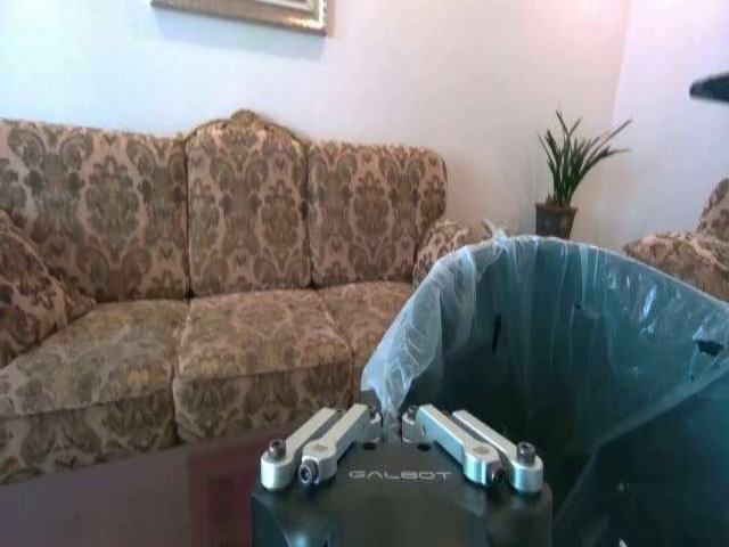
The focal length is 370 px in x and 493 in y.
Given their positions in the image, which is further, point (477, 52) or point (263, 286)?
point (477, 52)

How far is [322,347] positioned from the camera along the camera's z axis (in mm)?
1275

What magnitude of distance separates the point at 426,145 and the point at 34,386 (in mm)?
1983

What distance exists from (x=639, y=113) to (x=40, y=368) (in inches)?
136.91

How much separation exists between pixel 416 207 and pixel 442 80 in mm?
720

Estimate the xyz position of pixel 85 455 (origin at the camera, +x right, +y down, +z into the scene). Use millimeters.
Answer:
(-779, 373, 1019)

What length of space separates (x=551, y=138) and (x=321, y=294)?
1725 mm

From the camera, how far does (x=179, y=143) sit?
1615 mm

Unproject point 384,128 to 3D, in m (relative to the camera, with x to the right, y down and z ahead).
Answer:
(0.096, -0.651, 2.183)

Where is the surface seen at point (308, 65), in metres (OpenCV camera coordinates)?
(-0.319, -0.839, 1.974)

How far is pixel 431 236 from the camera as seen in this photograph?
194.9 cm

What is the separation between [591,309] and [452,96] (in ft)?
7.266

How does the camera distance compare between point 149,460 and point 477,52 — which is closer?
point 149,460

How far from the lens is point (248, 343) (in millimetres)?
1241

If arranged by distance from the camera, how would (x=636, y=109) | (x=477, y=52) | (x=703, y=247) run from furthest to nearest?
(x=636, y=109) > (x=477, y=52) > (x=703, y=247)

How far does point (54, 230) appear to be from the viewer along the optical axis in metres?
1.426

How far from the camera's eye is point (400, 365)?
23.6 centimetres

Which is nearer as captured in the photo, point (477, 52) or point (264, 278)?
point (264, 278)

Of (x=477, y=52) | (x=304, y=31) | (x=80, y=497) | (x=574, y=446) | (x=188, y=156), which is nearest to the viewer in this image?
(x=574, y=446)

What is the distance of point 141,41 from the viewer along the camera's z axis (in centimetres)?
169.8

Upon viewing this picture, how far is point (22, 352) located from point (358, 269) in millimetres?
1255

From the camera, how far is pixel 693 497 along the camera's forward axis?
0.845 feet

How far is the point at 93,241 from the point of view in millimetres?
1474
